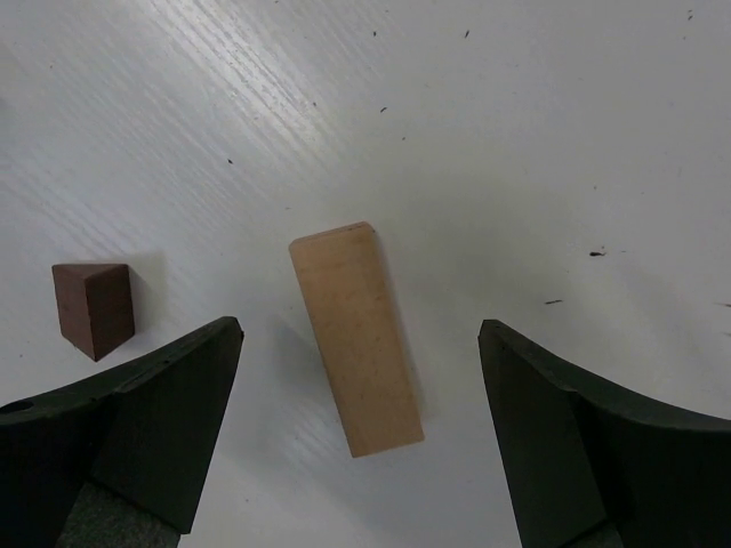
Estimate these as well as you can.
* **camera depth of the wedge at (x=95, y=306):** 15.5 cm
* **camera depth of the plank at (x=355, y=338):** 16.9 cm
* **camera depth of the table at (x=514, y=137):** 16.9 cm
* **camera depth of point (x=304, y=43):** 16.0 cm
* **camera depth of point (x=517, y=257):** 17.9 cm
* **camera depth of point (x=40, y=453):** 6.2 cm
